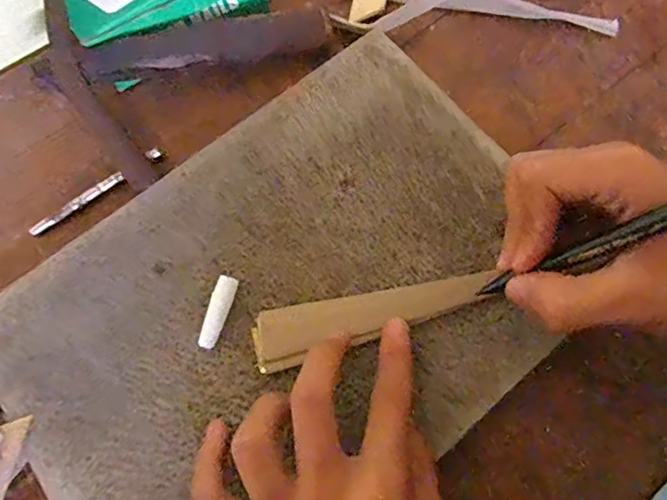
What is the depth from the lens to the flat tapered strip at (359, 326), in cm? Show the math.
Edge pixels: (252, 342), (485, 296)
Actual size across the view ≈ 12.4 cm
Size in the image = √((485 − 252)² + (342 − 296)²) = 237 px
Focal length ≈ 560 px
Depth = focal length × actual size ÷ size in the image = 560 × 12.4 ÷ 237 = 29.3 cm
